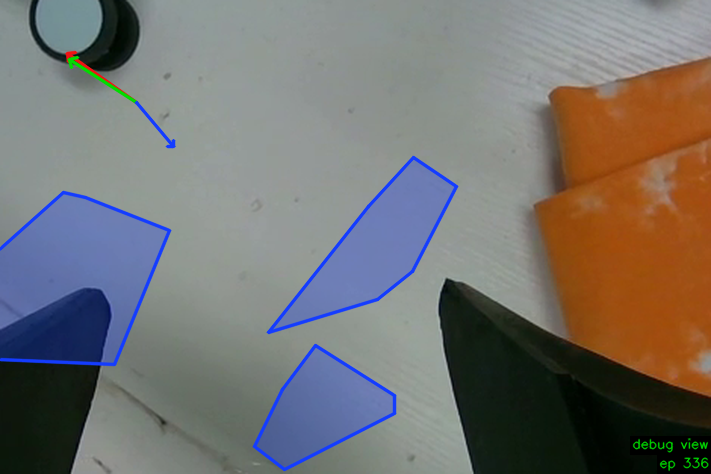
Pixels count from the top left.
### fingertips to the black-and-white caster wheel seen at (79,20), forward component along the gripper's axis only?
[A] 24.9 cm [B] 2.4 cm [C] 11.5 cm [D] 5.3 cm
A

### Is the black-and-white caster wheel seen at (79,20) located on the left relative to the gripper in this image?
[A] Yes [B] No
A

